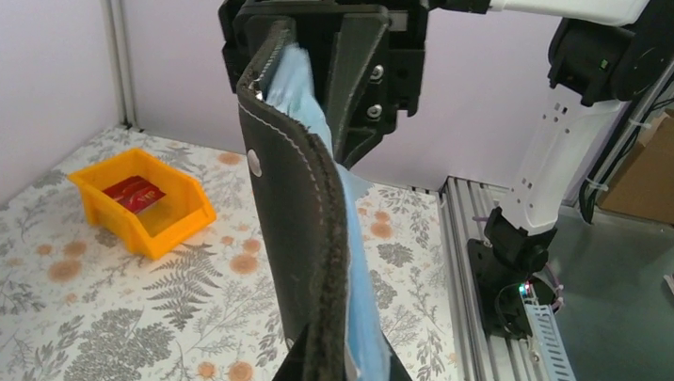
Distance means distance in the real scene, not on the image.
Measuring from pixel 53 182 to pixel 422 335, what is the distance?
2.123 feet

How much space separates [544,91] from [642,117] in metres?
0.18

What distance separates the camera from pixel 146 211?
2.123 feet

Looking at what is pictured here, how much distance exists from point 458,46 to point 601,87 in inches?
15.26

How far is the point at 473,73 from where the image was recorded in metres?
0.78

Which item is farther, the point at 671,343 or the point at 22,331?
the point at 671,343

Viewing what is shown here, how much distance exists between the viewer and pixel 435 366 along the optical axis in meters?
0.52

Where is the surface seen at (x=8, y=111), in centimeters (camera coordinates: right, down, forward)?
(-48.8, -11.7, 60.0)

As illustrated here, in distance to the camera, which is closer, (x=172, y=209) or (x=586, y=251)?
(x=172, y=209)

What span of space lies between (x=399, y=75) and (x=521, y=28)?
0.63 meters

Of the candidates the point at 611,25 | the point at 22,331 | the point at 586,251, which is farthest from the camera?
the point at 586,251

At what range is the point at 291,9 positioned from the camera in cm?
18.3

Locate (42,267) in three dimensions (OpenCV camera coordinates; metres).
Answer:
(-0.397, 0.104, 0.541)

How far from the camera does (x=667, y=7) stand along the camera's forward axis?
1.167 feet

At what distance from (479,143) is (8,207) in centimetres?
85.1

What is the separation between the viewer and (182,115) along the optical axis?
35.35 inches

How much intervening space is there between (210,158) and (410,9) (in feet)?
2.26

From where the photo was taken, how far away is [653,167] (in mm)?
827

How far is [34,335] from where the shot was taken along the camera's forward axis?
1.525 feet

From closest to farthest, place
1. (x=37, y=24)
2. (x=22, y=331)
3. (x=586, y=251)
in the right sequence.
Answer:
1. (x=22, y=331)
2. (x=37, y=24)
3. (x=586, y=251)

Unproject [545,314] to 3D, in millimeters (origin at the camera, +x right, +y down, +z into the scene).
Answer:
(324, 193, 625)

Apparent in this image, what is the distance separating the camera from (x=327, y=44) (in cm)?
18.8

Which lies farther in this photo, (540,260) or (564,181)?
(540,260)
